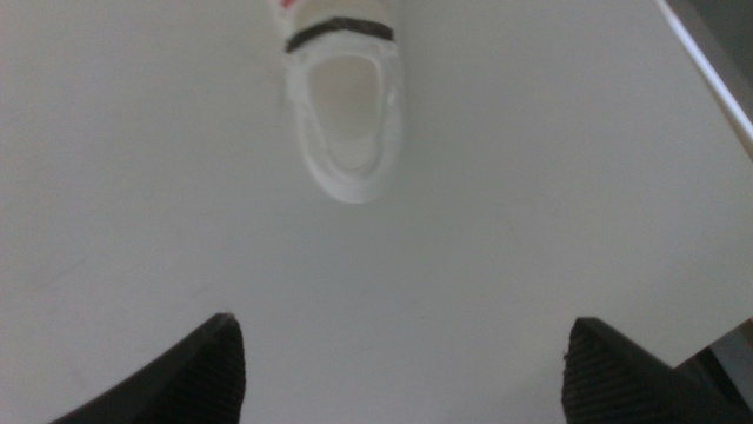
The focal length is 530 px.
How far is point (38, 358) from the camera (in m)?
0.25
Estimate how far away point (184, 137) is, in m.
0.24
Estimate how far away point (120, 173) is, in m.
0.24
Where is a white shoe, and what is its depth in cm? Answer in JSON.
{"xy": [338, 33], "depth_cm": 18.7}
